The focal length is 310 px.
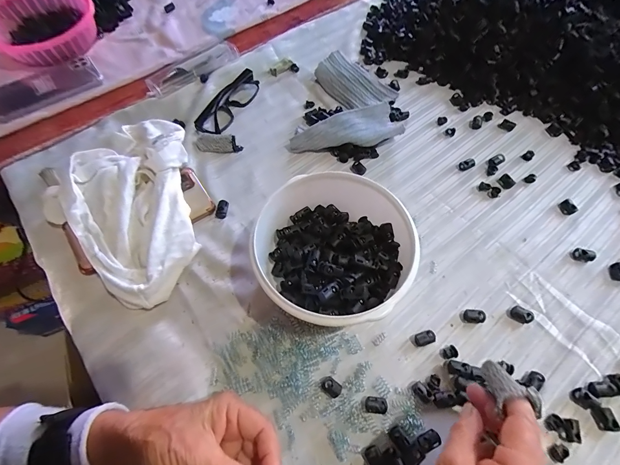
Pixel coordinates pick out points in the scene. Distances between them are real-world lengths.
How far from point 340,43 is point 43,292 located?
876 mm

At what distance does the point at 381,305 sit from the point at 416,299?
96mm

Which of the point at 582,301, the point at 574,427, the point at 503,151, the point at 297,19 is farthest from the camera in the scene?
the point at 297,19

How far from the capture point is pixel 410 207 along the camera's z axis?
41.4 centimetres

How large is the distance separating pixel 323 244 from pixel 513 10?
0.478 m

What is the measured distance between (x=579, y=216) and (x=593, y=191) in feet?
0.173

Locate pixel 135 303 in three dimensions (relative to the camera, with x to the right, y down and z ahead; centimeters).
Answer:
(-18.5, 7.5, 33.2)

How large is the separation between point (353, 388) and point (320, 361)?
4.1 centimetres

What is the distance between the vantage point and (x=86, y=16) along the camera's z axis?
0.618 m

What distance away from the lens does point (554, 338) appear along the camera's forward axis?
0.333 meters

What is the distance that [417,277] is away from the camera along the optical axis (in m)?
0.367

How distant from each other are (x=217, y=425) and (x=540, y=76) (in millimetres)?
624

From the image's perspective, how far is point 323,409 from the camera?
30.4 cm

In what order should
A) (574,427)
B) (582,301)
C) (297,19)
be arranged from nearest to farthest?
(574,427)
(582,301)
(297,19)

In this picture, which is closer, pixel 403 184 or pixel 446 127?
pixel 403 184

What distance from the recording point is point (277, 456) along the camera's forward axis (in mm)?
243

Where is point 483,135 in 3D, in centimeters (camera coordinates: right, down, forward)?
(26.3, -14.7, 47.3)

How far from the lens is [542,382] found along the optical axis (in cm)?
31.0

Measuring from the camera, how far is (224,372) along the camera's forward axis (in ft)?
1.049

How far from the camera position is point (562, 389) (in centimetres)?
30.7

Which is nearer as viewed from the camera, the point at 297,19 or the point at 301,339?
the point at 301,339

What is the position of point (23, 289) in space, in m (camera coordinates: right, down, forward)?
(-0.673, 0.134, 0.736)

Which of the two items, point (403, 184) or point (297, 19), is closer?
point (403, 184)
